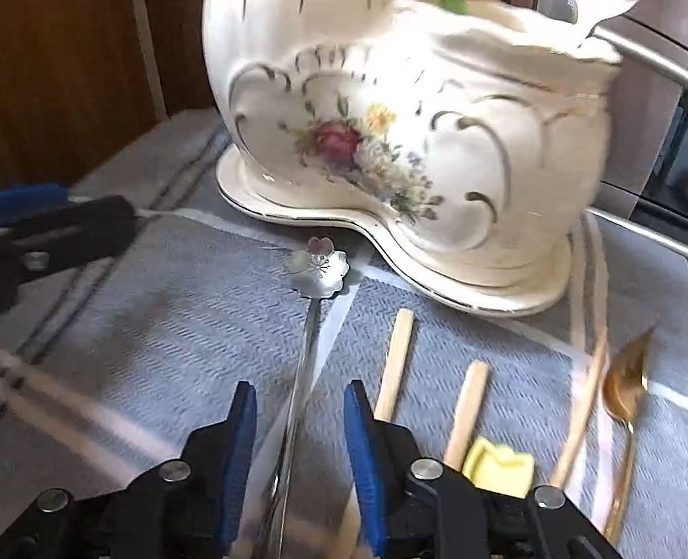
Need the closer of the spot at (15, 171) and the silver flower-ended spoon @ (302, 386) to the camera. Tell me briefly.
Answer: That's the silver flower-ended spoon @ (302, 386).
How far is the spot at (645, 277) located from the silver flower-ended spoon @ (302, 386)? Tell me briefly.
Answer: I get 21.1 centimeters.
The spot at (168, 36) and the spot at (414, 480): which is further from the camera? Tell me briefly.
Answer: That's the spot at (168, 36).
